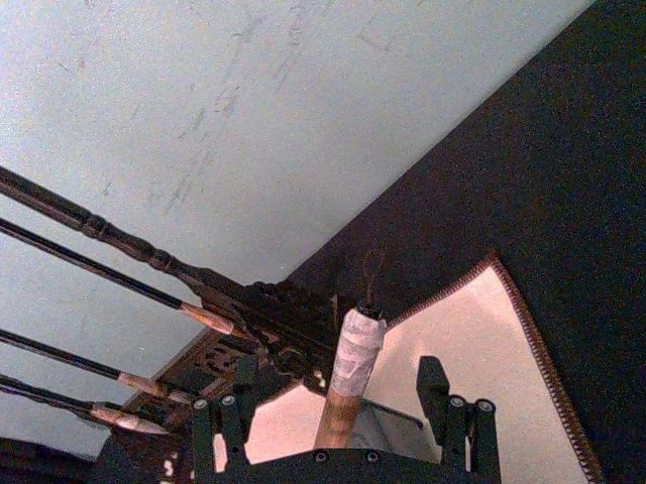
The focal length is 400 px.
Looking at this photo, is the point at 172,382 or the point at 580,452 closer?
the point at 580,452

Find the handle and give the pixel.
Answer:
[345, 388]

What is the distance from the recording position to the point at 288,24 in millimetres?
296

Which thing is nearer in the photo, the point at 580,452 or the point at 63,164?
the point at 580,452

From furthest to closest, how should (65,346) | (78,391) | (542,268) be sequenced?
(78,391) > (65,346) > (542,268)

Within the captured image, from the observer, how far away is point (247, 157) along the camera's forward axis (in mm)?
375

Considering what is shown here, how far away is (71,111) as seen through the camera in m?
0.343

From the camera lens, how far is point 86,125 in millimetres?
353

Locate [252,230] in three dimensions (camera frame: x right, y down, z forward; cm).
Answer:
(-7.5, -1.3, 43.7)

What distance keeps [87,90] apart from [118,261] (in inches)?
8.47

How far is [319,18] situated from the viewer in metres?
0.293

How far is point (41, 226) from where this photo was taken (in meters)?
0.437

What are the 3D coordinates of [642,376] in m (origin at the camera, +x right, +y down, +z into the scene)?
(0.131, 0.055, 0.160)

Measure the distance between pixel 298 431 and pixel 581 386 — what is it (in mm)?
215

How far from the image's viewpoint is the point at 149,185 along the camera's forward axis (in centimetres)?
39.7

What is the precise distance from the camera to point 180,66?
316 millimetres

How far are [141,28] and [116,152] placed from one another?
121 millimetres

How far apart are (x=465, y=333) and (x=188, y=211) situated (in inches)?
12.02
